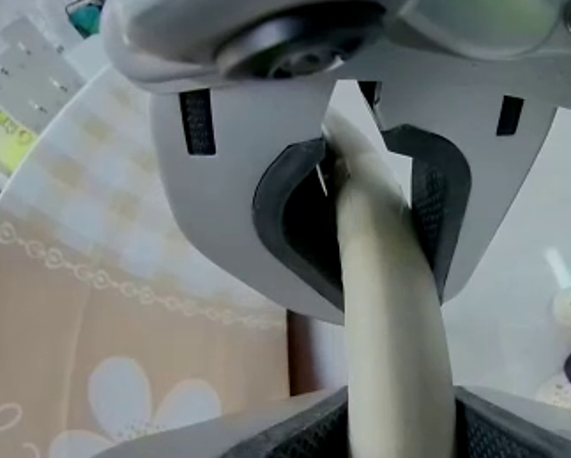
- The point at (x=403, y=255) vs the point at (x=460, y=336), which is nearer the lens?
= point at (x=403, y=255)
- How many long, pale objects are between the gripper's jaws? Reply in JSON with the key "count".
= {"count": 1}
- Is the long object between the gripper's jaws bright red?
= No, it's pale cream.
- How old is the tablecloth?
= Can't tell from the photo.
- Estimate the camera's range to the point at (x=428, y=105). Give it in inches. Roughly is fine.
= 3
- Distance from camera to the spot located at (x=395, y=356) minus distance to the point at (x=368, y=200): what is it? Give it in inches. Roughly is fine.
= -1
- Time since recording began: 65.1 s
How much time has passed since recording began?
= 65.1 seconds have passed since recording began.
